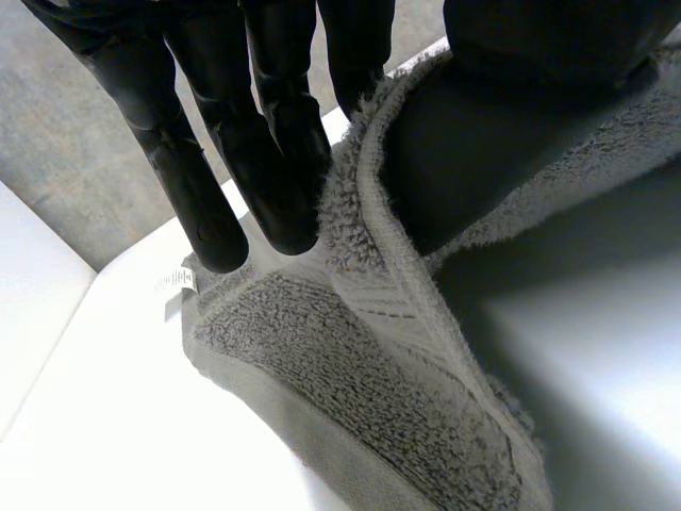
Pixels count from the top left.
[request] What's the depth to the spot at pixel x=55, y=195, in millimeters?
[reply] 662
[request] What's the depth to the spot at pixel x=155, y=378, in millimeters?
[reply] 292
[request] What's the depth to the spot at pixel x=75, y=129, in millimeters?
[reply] 637
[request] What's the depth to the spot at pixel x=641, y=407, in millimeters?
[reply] 126
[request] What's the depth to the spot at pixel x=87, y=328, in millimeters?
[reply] 483
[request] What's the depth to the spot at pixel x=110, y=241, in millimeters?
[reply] 710
